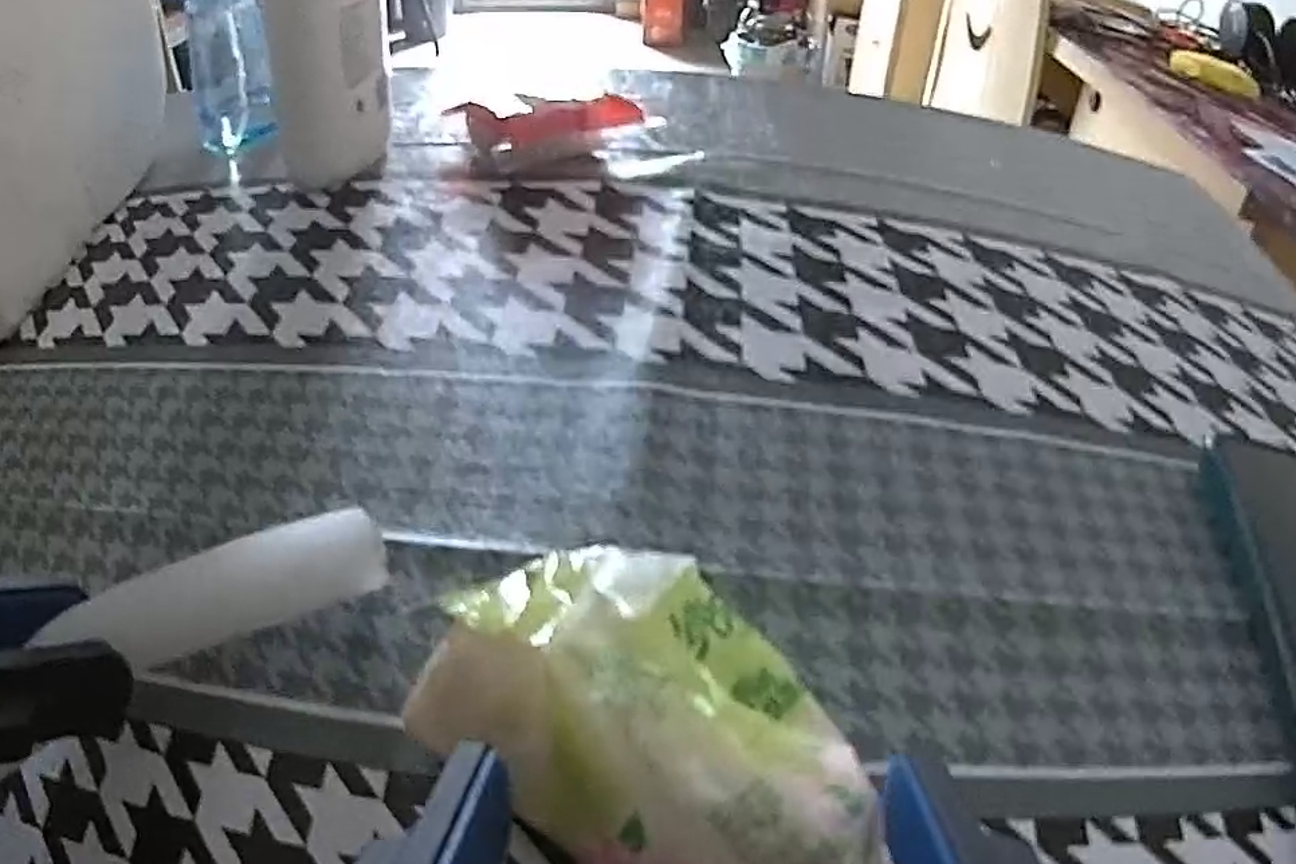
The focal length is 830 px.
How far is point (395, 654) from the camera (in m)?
0.154
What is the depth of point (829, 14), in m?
2.051
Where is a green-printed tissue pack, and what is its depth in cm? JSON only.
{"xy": [667, 749], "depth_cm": 11.6}
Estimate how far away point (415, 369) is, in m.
0.212
